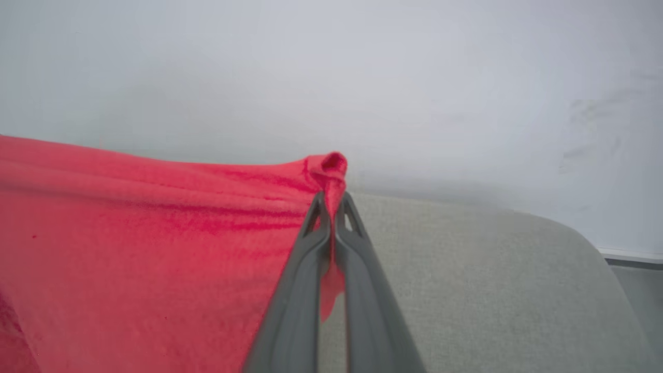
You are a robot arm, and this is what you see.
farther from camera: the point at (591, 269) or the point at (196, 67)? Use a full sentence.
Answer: Of the point at (591, 269) and the point at (196, 67), the more remote from the camera is the point at (196, 67).
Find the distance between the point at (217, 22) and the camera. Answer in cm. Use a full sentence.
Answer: The estimated depth of the point at (217, 22) from the camera is 34.1 cm.
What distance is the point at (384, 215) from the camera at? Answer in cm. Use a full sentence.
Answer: The depth of the point at (384, 215) is 36.7 cm.
